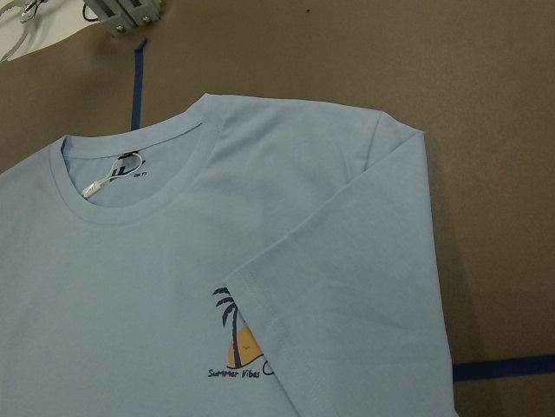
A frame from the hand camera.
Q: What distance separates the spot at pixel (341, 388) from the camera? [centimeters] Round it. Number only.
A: 25
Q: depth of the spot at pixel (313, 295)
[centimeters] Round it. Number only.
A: 28
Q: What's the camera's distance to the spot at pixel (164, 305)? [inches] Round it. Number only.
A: 13
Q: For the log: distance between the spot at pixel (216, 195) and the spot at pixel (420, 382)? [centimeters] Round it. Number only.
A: 21
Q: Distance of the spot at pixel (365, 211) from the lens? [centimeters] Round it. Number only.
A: 29
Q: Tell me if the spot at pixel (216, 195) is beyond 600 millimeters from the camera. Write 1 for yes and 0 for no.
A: 0
